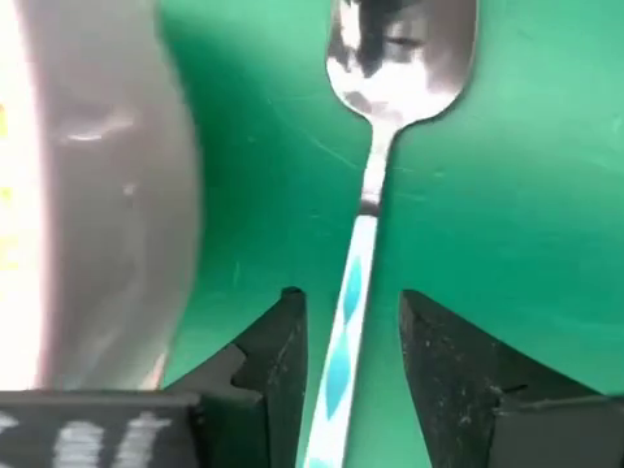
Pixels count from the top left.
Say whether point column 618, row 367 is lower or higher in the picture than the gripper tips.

lower

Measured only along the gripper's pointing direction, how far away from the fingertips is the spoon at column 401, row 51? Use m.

roughly 0.046 metres

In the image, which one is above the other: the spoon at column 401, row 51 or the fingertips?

the spoon at column 401, row 51

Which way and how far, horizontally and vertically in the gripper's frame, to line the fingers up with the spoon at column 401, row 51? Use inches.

right: 0.6 inches; up: 2.5 inches

